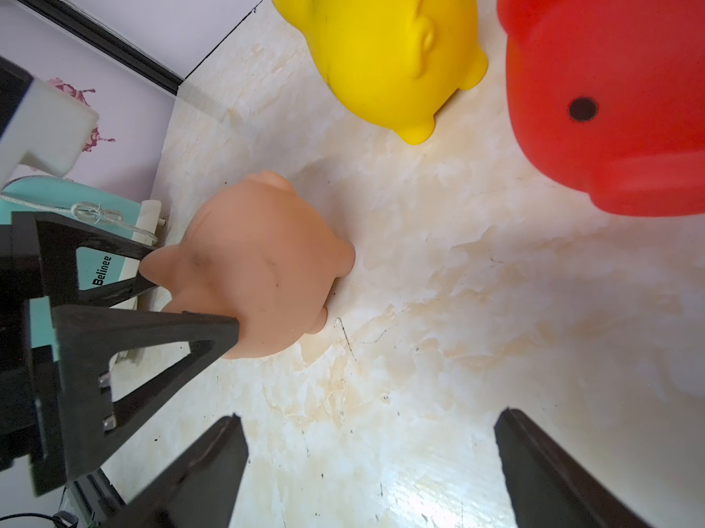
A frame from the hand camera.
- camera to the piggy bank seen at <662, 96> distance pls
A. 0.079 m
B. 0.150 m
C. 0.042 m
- A
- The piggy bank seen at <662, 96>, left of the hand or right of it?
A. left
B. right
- B
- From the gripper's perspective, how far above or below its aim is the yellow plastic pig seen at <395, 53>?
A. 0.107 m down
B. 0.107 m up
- B
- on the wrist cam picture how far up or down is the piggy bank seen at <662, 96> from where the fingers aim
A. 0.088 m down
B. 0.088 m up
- B
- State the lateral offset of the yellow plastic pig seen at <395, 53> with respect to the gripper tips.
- 0.011 m to the right.
